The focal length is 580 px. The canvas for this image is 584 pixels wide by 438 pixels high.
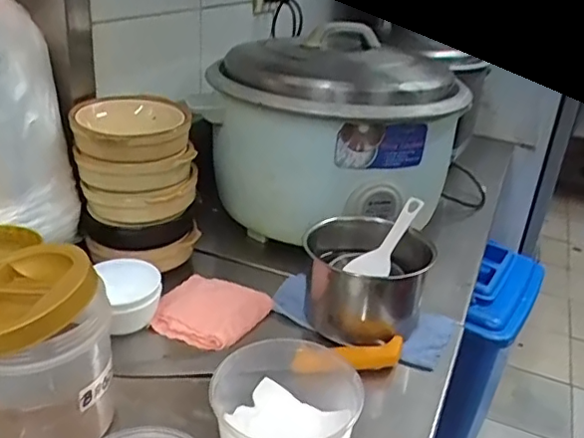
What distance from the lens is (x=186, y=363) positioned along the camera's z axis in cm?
72.3

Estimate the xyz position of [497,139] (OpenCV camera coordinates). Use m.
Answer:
(0.683, -0.263, 1.918)

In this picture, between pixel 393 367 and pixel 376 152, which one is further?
pixel 376 152

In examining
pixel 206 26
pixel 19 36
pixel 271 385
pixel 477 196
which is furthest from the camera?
pixel 477 196

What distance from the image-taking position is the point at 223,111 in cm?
92.1

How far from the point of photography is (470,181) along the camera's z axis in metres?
1.250

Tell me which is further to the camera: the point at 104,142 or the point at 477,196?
the point at 477,196

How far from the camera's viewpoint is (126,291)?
78.2 centimetres

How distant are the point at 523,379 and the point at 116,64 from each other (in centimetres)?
190.1

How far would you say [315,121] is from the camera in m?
0.806

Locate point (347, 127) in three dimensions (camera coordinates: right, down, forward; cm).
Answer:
(7.7, -12.8, 80.9)

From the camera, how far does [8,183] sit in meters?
0.720

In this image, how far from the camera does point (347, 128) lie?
2.655 feet

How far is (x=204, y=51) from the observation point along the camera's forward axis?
110.3 cm

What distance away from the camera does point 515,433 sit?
6.276 feet

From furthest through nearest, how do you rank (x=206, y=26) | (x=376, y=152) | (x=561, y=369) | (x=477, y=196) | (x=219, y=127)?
(x=561, y=369) → (x=477, y=196) → (x=206, y=26) → (x=219, y=127) → (x=376, y=152)

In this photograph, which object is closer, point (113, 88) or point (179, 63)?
point (179, 63)

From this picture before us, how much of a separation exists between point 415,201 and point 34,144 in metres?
0.519

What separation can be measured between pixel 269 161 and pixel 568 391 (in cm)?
189.5

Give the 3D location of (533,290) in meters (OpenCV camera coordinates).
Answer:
(0.666, 0.196, 1.591)

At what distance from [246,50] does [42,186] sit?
376 mm

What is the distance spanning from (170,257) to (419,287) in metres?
0.370

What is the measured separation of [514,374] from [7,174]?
208.0 cm
